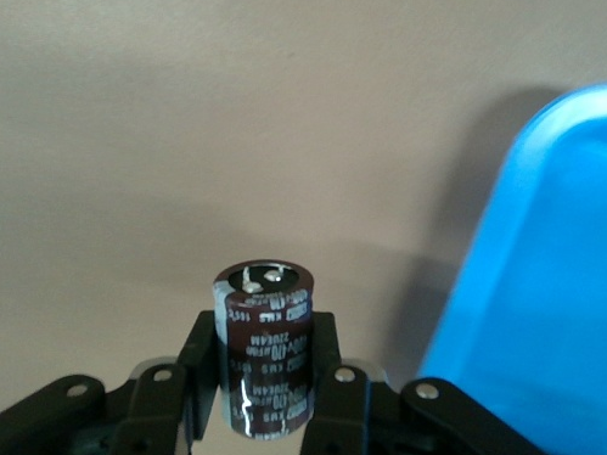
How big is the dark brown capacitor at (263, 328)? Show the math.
Real span ≈ 5.2 cm
Opposite edges: (263, 260), (263, 439)
Span in pixels = 439 − 260 = 179 px
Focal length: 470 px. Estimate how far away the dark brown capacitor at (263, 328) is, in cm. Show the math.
Distance from the camera = focal length × real span / span in pixels = 470 × 5.2 / 179 = 13.7 cm
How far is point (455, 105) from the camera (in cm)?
21.5
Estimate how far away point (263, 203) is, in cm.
23.6
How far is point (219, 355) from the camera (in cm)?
14.2
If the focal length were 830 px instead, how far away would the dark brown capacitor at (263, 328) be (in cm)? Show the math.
Distance from the camera = focal length × real span / span in pixels = 830 × 5.2 / 179 = 24.1 cm
